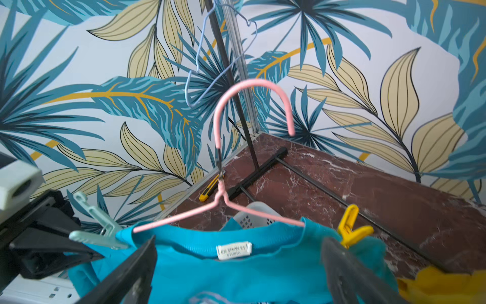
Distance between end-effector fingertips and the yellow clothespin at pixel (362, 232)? 154 mm
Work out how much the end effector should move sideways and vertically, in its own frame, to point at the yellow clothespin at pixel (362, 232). 127 mm right and 63 mm down
